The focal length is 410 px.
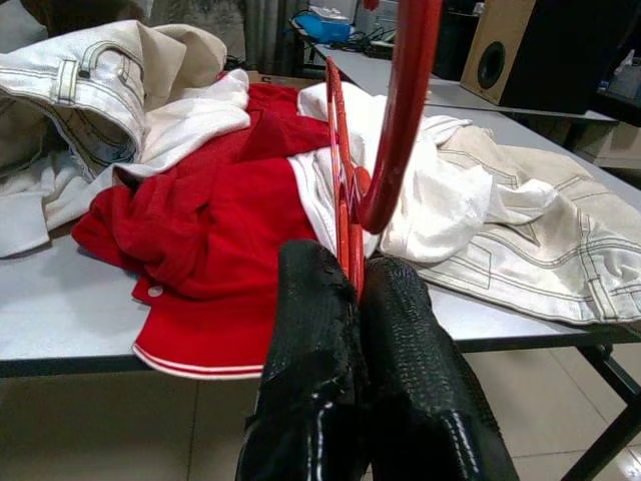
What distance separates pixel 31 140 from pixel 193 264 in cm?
22.3

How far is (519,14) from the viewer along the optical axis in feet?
2.937

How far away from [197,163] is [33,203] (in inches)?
5.27

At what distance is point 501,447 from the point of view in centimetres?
5.6

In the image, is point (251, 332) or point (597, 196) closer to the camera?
point (251, 332)

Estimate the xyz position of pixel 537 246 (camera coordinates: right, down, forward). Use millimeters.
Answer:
(232, 6, 435)

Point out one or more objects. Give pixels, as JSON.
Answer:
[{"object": "wooden speaker", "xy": [536, 49]}]

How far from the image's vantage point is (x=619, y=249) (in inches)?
14.55

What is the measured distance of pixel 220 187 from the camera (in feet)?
1.132

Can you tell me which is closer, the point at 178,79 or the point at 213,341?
the point at 213,341

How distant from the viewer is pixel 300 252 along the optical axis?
0.085 m

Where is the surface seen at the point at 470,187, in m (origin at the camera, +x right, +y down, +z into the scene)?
(0.145, -0.051, 0.396)

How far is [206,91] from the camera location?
1.810ft

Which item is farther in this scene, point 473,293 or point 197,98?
point 197,98

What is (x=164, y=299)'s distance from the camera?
0.296 m

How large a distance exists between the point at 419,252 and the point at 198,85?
1.387ft

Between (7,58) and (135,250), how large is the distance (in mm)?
202

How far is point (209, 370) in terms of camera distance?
9.95 inches
